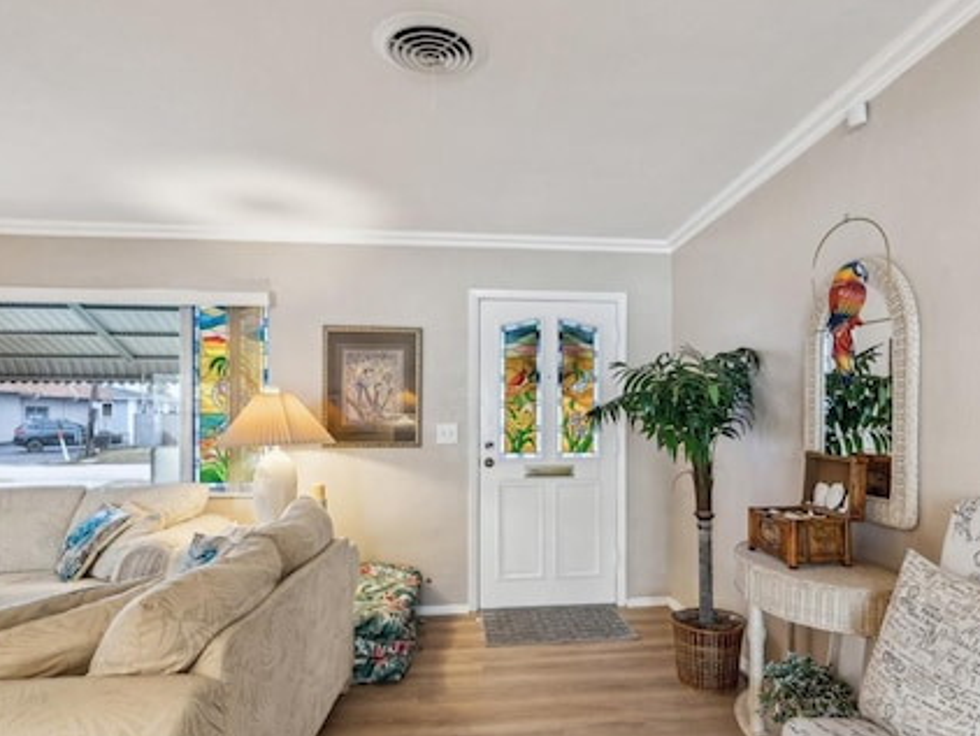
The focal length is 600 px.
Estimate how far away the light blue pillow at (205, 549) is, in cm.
224.3
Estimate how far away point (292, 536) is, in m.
2.204
